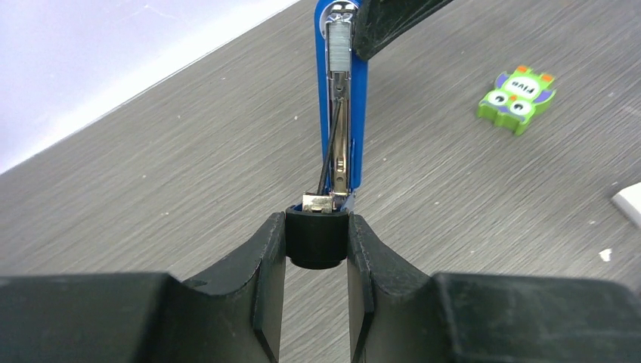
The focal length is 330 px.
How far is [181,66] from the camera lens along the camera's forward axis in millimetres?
503

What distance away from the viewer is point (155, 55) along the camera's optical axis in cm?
48.9

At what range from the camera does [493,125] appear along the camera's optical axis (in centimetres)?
33.2

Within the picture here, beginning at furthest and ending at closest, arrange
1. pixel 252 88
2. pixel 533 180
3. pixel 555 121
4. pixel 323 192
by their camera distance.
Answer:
pixel 252 88
pixel 555 121
pixel 533 180
pixel 323 192

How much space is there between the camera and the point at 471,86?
0.362 meters

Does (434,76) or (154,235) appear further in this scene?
(434,76)

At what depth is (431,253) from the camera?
0.283 meters

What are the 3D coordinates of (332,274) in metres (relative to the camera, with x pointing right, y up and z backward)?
(0.011, -0.081, -0.293)

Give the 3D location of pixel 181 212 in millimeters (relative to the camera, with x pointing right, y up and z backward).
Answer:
(-156, -32, -365)

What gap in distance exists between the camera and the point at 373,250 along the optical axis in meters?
0.099

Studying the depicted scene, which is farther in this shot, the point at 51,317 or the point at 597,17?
the point at 597,17

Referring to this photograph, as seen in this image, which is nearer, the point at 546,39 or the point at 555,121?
the point at 555,121

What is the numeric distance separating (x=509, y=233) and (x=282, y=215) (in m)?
0.225

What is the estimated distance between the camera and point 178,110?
17.80 inches

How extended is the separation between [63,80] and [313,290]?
45.2 cm

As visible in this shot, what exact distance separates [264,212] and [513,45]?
0.345 meters

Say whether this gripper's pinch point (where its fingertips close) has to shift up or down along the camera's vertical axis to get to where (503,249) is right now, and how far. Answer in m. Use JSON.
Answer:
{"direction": "down", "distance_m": 0.037}

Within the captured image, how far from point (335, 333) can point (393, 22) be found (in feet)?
0.771

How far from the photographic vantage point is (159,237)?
0.353 metres

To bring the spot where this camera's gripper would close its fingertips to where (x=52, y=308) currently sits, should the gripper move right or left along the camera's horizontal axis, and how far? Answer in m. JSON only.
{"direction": "left", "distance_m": 0.024}

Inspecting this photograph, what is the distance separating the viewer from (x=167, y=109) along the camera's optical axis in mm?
458

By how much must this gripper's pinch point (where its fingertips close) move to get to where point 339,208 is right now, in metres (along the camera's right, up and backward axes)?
(0.011, 0.007, 0.006)

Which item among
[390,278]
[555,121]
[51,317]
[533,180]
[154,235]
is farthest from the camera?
[154,235]

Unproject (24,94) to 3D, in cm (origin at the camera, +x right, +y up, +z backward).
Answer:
(-40.0, 12.0, -43.7)

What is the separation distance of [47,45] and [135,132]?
147 millimetres

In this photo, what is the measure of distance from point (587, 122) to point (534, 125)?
1.81 inches

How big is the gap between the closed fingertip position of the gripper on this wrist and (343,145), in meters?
0.039
